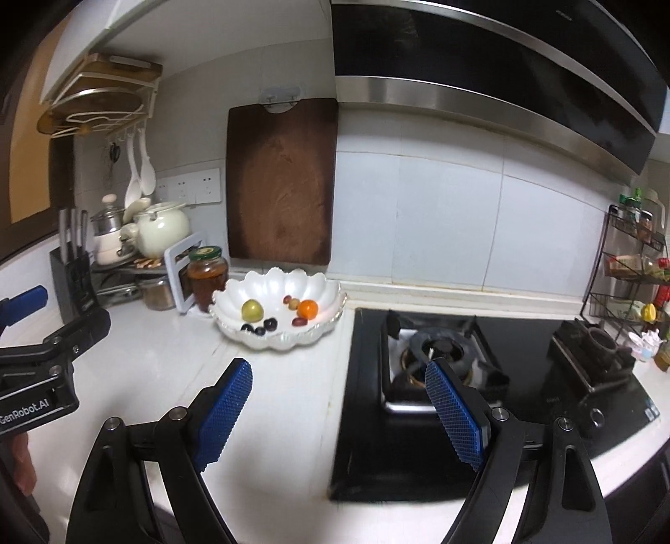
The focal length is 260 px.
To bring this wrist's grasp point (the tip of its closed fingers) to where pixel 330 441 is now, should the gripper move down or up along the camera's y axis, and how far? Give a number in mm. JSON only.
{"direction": "down", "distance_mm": 164}

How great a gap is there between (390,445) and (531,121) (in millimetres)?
630

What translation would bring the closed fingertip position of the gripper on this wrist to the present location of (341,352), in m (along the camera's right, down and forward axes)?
(0.003, 0.082, 0.337)

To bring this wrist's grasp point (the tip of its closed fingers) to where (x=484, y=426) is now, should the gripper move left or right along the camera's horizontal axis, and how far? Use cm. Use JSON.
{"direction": "right", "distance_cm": 4.5}

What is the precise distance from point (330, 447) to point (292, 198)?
488 mm

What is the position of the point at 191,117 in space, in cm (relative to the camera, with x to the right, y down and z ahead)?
(-39.3, -45.3, 49.3)

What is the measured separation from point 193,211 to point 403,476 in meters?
0.75

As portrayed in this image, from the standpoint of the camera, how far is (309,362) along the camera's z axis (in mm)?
439

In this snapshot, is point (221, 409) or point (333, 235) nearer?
point (221, 409)

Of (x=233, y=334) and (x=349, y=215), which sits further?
(x=349, y=215)

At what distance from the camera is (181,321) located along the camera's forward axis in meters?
0.53

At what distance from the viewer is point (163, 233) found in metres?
0.50

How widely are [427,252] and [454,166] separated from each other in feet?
0.71

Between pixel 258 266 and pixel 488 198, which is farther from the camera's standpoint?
pixel 258 266

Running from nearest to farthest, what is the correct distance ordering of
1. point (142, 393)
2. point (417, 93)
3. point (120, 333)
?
point (142, 393)
point (417, 93)
point (120, 333)

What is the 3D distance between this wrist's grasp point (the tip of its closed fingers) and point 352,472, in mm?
217

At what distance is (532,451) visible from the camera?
0.05 meters

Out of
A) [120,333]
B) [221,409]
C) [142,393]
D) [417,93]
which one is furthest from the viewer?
[120,333]

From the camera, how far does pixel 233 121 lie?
47.6 cm

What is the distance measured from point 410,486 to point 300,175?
584 millimetres

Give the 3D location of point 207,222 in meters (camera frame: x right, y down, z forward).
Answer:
(-0.356, -0.177, 0.623)

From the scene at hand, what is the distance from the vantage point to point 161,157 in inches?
21.52

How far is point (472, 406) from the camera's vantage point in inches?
2.91

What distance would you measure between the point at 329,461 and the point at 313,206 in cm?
48.4

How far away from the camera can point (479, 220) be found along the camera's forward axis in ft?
1.76

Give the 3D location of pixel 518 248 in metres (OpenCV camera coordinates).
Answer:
(0.465, -0.103, 0.547)

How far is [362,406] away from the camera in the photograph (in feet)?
1.14
